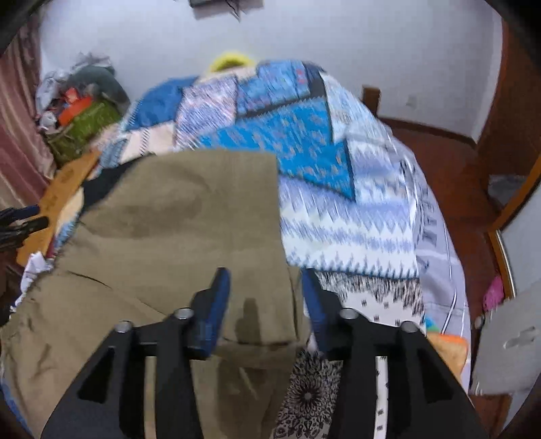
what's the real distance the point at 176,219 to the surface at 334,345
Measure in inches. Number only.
9.0
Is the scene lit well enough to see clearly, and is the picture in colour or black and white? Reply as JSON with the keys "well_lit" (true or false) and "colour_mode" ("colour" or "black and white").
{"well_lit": true, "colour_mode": "colour"}
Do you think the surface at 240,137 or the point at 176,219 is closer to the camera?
point at 176,219
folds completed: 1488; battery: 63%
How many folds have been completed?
1488 folds
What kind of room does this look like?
A bedroom
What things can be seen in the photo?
There is a bed with a blue and white patchwork cover, a large piece of khaki cloth, a curtain, a pile of items at the left, and dark gripper fingers at the bottom.
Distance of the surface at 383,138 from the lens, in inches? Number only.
12.4
